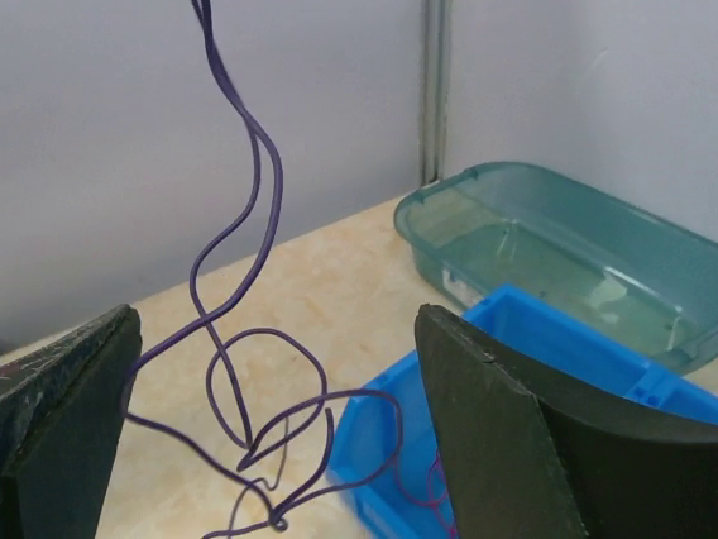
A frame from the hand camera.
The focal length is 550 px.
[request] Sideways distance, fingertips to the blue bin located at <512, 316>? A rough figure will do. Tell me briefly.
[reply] Around 22cm to the right.
